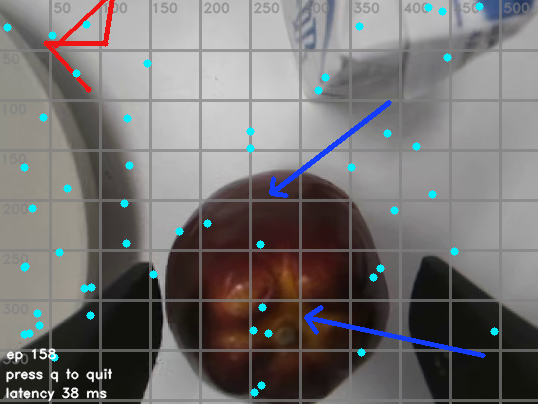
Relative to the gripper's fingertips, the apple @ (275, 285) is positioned zero centimetres to the left, two centimetres up and two centimetres back.
